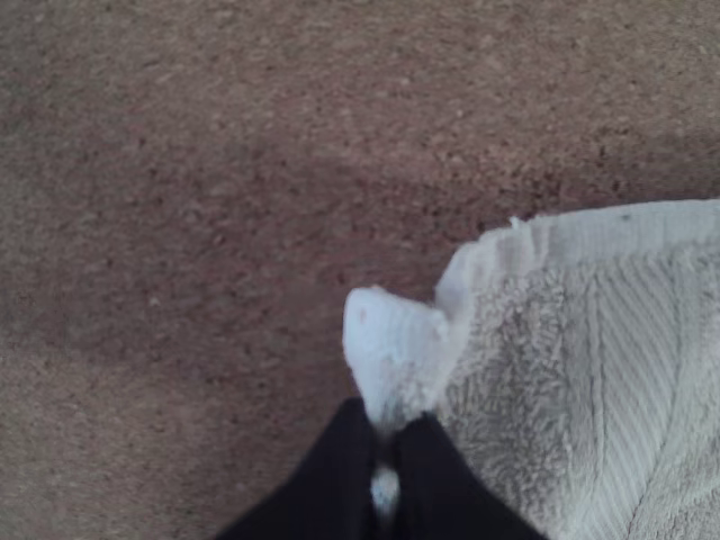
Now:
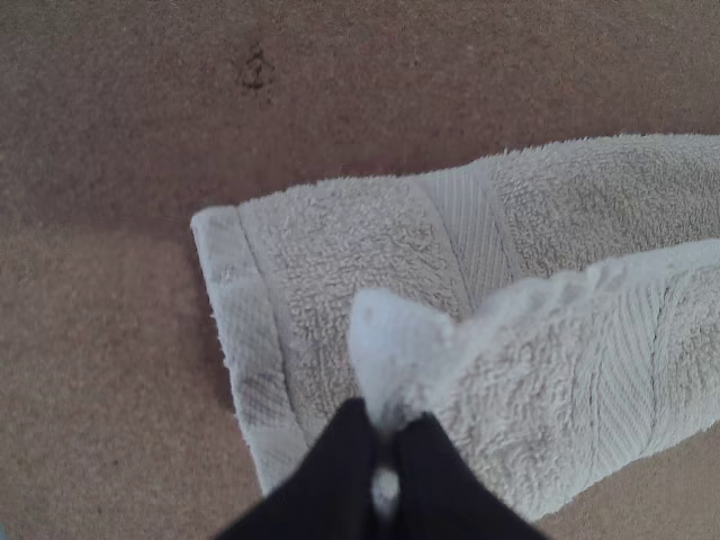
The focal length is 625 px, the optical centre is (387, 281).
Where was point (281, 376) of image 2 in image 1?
out of view
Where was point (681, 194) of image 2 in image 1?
out of view
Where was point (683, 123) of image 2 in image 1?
out of view
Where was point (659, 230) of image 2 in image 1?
out of view
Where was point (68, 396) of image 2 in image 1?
out of view
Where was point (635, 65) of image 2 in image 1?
out of view
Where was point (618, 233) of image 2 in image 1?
out of view
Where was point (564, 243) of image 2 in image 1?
out of view
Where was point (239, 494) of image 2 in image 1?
out of view
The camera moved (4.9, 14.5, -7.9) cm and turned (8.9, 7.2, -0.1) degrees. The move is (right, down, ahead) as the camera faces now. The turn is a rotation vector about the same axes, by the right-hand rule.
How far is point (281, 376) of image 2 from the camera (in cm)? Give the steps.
Same point in image 1: out of view, so can't triangulate
Depth by eye ≈ 16.8 cm
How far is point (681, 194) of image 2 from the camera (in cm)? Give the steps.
Same point in image 1: out of view, so can't triangulate
Depth by eye ≈ 20.6 cm
